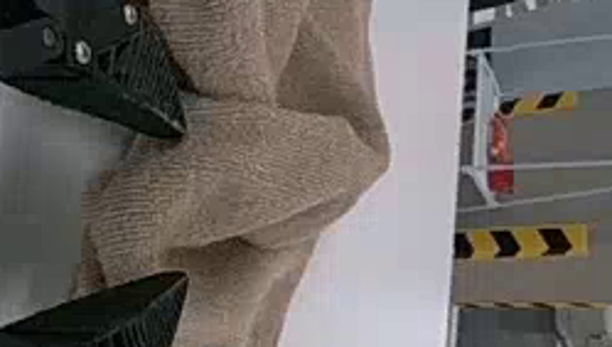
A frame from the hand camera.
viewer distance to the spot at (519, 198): 198.6 centimeters.
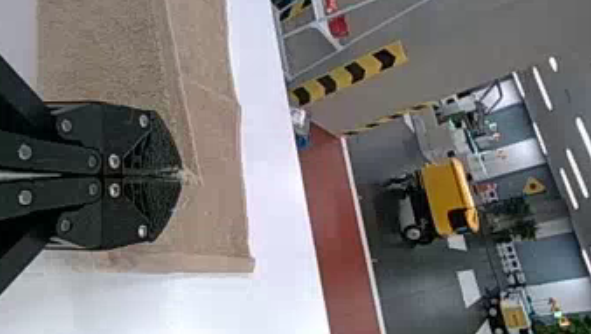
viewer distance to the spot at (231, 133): 42.6 centimeters.
